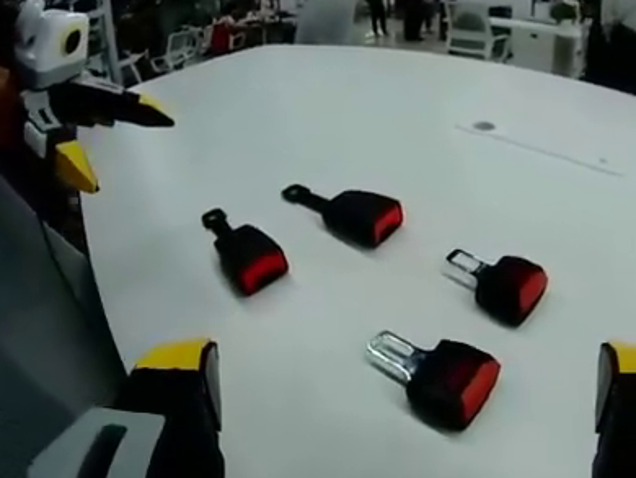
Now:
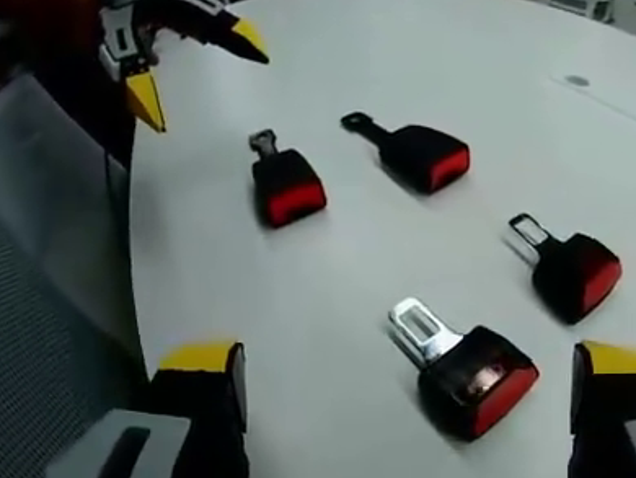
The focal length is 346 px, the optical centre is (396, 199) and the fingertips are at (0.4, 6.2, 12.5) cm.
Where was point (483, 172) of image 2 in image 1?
[415, 221]
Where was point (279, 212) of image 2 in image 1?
[250, 281]
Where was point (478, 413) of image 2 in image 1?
[464, 405]
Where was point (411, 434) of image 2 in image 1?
[406, 437]
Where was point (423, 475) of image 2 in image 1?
[429, 466]
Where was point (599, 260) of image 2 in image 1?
[526, 273]
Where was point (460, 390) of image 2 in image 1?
[445, 390]
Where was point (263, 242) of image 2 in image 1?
[239, 308]
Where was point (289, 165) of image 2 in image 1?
[249, 239]
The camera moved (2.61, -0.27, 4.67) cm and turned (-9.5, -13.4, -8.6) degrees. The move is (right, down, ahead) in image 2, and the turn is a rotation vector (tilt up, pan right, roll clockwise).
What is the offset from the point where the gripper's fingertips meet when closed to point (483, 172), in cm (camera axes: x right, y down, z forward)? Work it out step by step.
In image 1: (415, 221)
Lens distortion: too large to triangulate
Depth by eye ≈ 31.4 cm
Right of the camera = (x − centre x) × depth / focal length = (483 − 396) × 31.4 / 346 = 7.9 cm
Down from the camera = (y − centre y) × depth / focal length = (172 − 199) × 31.4 / 346 = -2.5 cm
From the fingertips = (right, down, depth) − fingertips = (7.9, -2.5, 31.4) − (0.4, 6.2, 12.5) = (7.5, -8.7, 18.9) cm
Would closing now pinch that exact spot? no
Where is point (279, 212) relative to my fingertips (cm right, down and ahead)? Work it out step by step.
In image 1: (250, 281)
Lens distortion: too large to triangulate
Depth by eye ≈ 25.3 cm
Right of the camera ≈ -8.9 cm
Down from the camera ≈ 1.0 cm
From the fingertips = (right, down, depth) − fingertips = (-8.9, 1.0, 25.3) − (0.4, 6.2, 12.5) = (-9.3, -5.2, 12.8) cm
Would closing now pinch that exact spot? no
